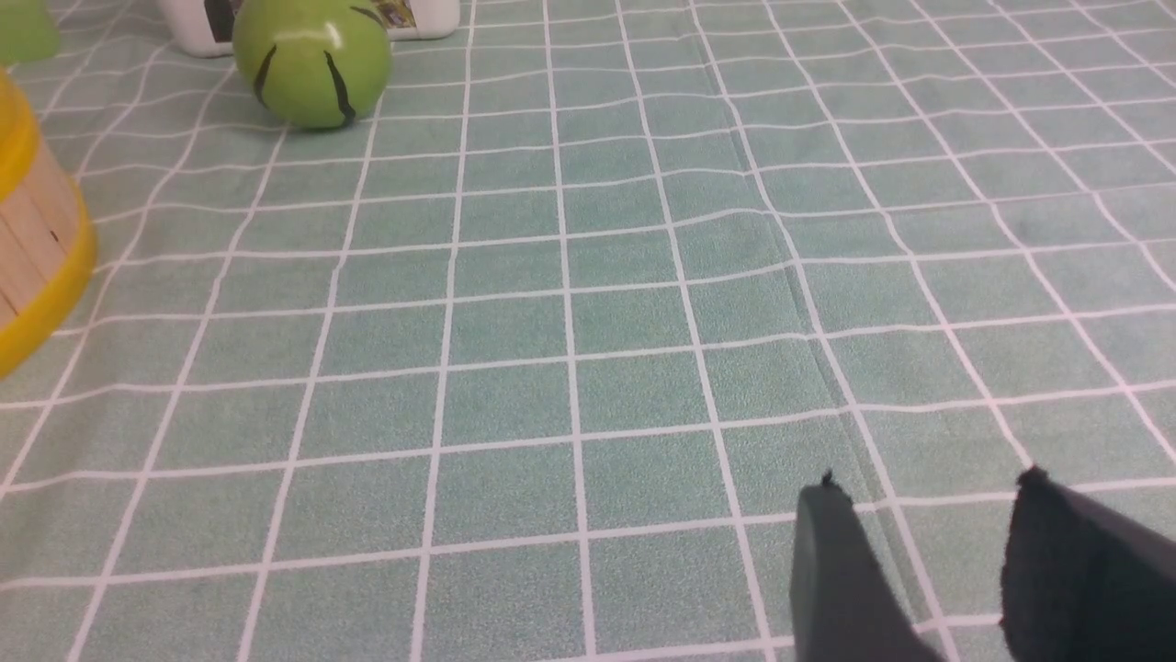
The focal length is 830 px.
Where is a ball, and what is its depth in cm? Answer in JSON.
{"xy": [313, 59], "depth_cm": 40.3}
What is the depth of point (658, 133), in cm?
43.2
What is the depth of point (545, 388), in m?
0.302
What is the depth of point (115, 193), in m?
0.407
